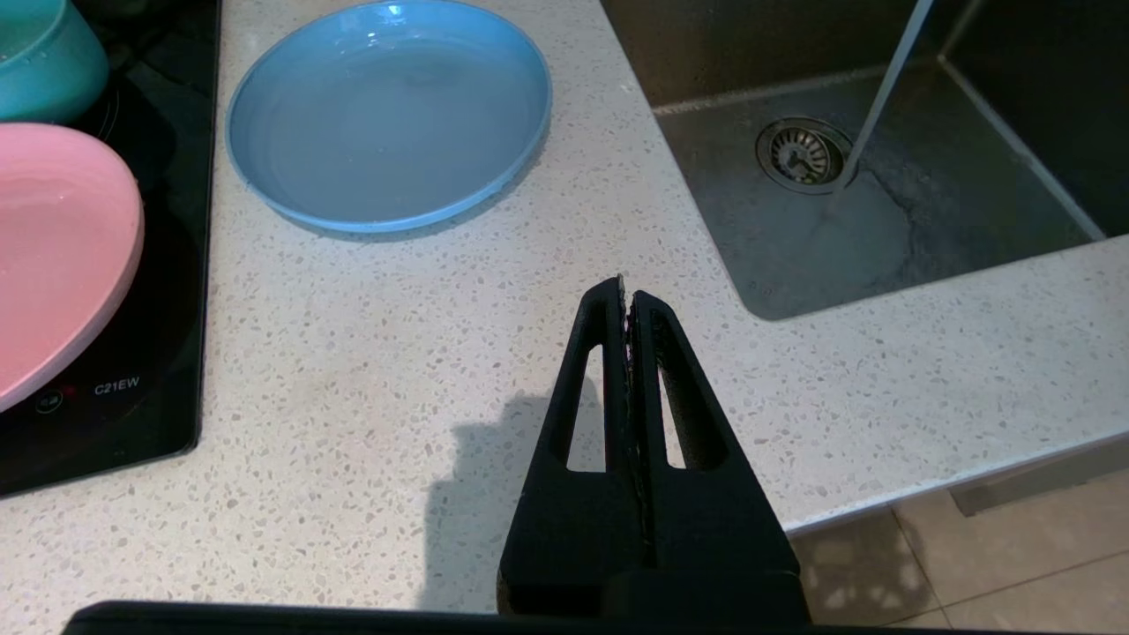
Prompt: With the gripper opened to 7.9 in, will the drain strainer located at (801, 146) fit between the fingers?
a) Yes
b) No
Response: a)

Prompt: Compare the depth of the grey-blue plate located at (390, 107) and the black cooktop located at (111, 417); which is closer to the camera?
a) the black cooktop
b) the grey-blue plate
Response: a)

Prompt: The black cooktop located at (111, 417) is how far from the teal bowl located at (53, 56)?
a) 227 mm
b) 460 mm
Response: a)

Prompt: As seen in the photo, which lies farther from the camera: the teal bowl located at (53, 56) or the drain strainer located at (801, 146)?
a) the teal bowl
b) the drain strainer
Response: b)

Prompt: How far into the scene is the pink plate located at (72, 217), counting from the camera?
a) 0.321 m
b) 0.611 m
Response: a)

